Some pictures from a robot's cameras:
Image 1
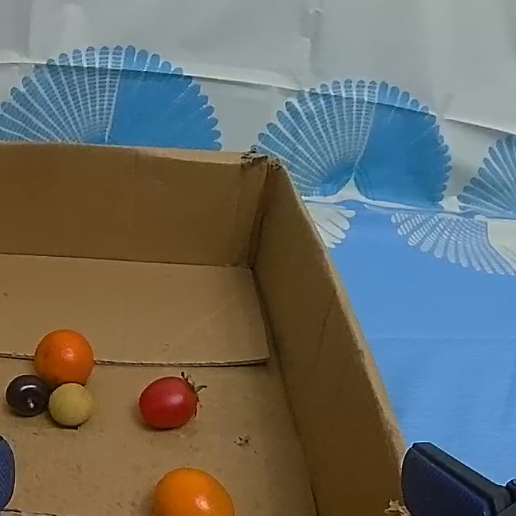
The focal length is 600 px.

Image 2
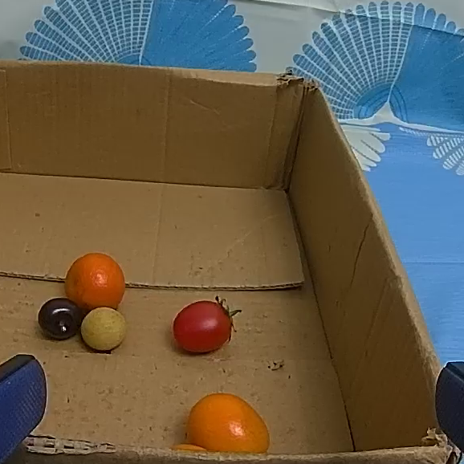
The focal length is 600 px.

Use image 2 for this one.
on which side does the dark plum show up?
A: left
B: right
A
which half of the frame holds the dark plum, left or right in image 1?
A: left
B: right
A
